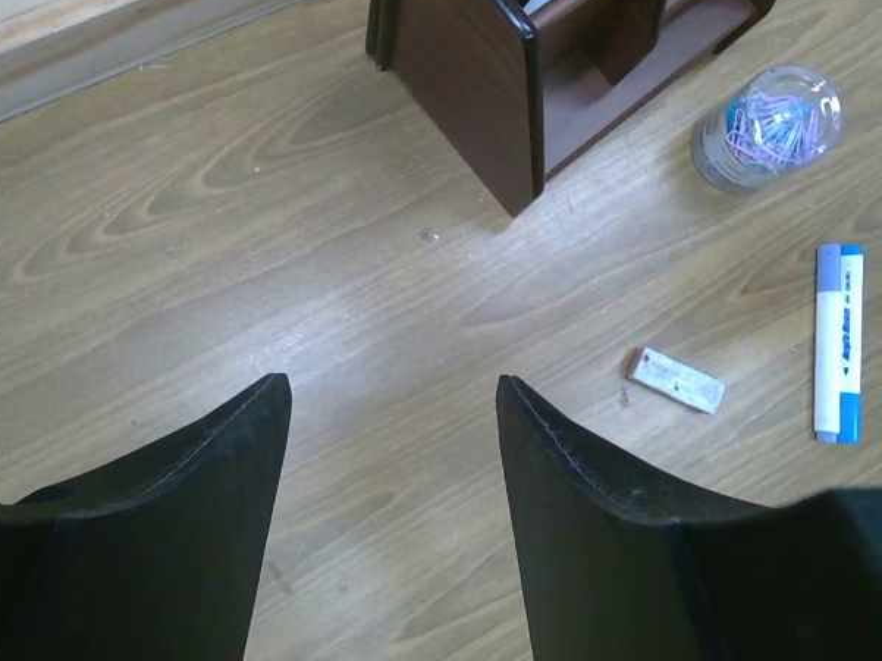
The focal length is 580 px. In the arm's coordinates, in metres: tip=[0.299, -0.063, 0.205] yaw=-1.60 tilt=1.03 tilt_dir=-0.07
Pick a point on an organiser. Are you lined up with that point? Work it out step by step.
Organiser: at (524, 88)
Spot straight below the gripper: (384, 396)
Gap right in the image ≈ 0.057 m
Gap up in the image ≈ 0.128 m
Image right, in the arm's axes = (cos(yaw), sin(yaw)) = (cos(-1.60), sin(-1.60)) = (-0.029, -1.000)
Image up, in the arm's axes = (-sin(yaw), cos(yaw)) = (1.000, -0.029)
Move = gap right × image right + gap up × image up = 0.057 × (-0.029, -1.000) + 0.128 × (1.000, -0.029) = (0.126, -0.061) m
New position = tip + move = (0.299, -0.063) + (0.126, -0.061) = (0.425, -0.124) m
Length of the move = √(0.126² + (-0.061)²) = 0.140 m
Lined up (within 0.02 m)? 0.140 ≥ 0.02, so no
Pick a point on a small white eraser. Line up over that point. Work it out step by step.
Small white eraser: at (691, 388)
Spot straight below the gripper: (384, 396)
Gap right in the image ≈ 0.181 m
Gap up in the image ≈ 0.004 m
Image right, in the arm's axes = (cos(yaw), sin(yaw)) = (cos(-1.60), sin(-1.60)) = (-0.029, -1.000)
Image up, in the arm's axes = (-sin(yaw), cos(yaw)) = (1.000, -0.029)
Move = gap right × image right + gap up × image up = 0.181 × (-0.029, -1.000) + 0.004 × (1.000, -0.029) = (-0.001, -0.181) m
New position = tip + move = (0.299, -0.063) + (-0.001, -0.181) = (0.298, -0.244) m
Length of the move = √((-0.001)² + (-0.181)²) = 0.181 m
Lined up before the move (within 0.02 m)? 0.181 ≥ 0.02, so no
